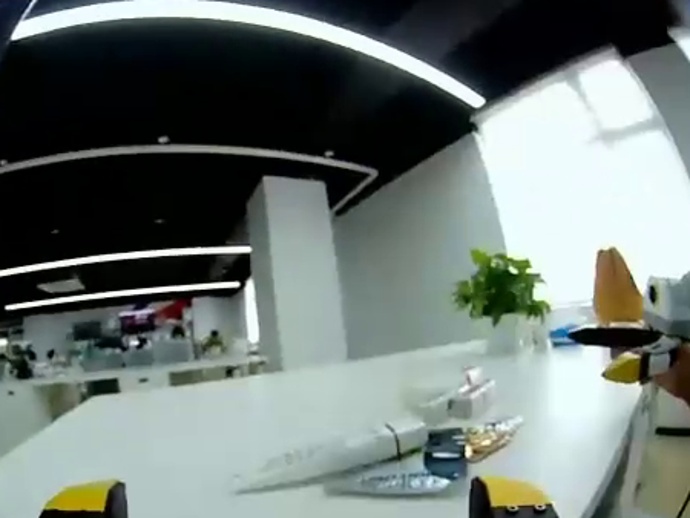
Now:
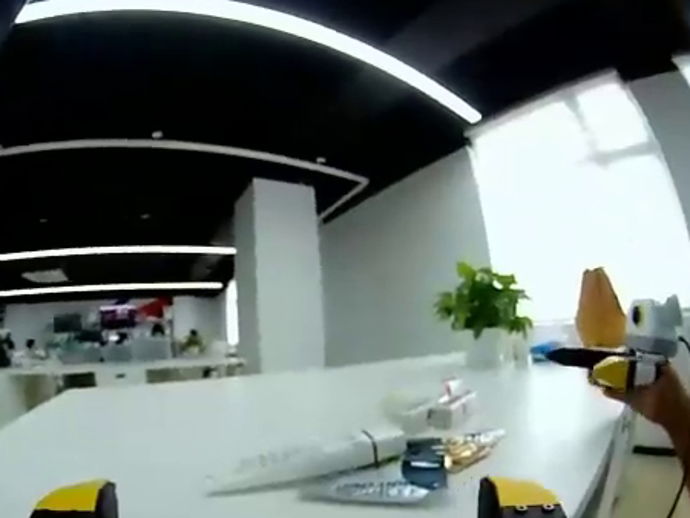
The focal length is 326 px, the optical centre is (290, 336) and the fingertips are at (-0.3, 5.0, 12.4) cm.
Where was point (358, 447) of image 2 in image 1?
[380, 441]
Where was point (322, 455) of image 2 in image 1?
[345, 450]
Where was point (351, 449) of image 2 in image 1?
[374, 443]
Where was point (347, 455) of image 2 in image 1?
[370, 449]
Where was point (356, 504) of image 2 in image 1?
[380, 497]
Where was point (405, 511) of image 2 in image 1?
[428, 502]
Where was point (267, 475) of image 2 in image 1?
[293, 472]
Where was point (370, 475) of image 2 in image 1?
[393, 468]
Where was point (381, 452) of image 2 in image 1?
[403, 445]
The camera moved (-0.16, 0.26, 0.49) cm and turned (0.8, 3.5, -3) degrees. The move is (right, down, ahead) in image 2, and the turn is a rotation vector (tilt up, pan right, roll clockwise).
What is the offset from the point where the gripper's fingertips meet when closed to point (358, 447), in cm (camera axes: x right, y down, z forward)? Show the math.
Match in image 1: (380, 441)
Lens distortion: small
Without the rotation = (380, 441) rotated by (-0.8, -3.5, 3) degrees = (354, 449)
Shift in x = 354 - 358 = -4 px, too small to triangulate
Depth by eye ≈ 27.8 cm
Right of the camera ≈ 6.1 cm
Down from the camera ≈ 10.0 cm
Offset = (right, down, depth) - fingertips = (6.1, 10.0, 27.8) - (-0.3, 5.0, 12.4) = (6.4, 5.0, 15.4) cm
Is that point where the fingertips would close? no
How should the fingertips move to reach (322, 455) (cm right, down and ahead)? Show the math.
Match in image 1: (345, 450)
Lens distortion: small
Without the rotation = (345, 450) rotated by (-0.8, -3.5, 3) degrees = (319, 456)
Shift in x = 319 - 322 = -3 px, too small to triangulate
Depth by eye ≈ 27.2 cm
Right of the camera ≈ 2.8 cm
Down from the camera ≈ 10.5 cm
Offset = (right, down, depth) - fingertips = (2.8, 10.5, 27.2) - (-0.3, 5.0, 12.4) = (3.1, 5.5, 14.8) cm
Is that point where the fingertips would close? no
